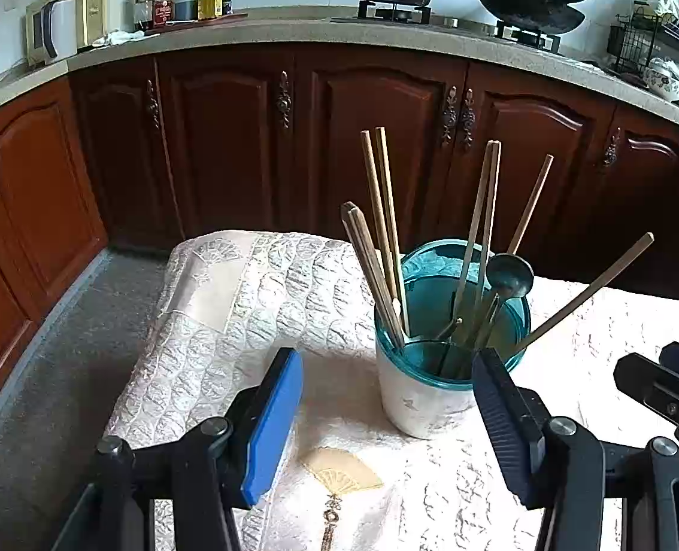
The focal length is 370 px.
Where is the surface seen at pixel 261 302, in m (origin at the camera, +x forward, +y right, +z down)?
(0.385, -0.083, 0.029)

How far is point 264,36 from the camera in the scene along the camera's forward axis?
27.12 inches

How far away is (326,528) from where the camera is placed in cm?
23.7

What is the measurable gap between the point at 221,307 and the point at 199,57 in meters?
0.718

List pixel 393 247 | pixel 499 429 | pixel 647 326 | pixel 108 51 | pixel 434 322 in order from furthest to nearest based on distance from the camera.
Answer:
pixel 108 51 → pixel 647 326 → pixel 434 322 → pixel 393 247 → pixel 499 429

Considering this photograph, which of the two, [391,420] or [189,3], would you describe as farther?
[189,3]

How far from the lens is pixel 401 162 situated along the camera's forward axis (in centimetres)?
86.0

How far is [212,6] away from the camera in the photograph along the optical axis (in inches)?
35.67

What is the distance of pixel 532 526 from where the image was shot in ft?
0.733

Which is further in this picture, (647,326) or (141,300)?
(141,300)

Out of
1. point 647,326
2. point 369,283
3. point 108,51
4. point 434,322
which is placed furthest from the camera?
point 108,51

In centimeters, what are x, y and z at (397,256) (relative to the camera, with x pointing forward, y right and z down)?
(25.7, 4.1, -1.3)

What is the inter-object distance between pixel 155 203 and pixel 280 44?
0.651m

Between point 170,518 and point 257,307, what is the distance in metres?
0.231

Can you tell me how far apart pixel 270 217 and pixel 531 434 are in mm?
1021

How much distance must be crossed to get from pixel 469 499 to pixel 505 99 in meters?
0.791

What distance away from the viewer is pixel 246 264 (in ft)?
1.334

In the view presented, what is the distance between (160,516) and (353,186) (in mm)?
843

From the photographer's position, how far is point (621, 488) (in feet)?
0.181

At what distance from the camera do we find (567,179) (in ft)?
2.579

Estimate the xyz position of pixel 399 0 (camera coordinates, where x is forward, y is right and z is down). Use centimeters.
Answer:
(74.1, 13.0, -70.5)

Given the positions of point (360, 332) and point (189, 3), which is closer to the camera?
point (360, 332)

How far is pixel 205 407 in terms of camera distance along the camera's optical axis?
0.315 m
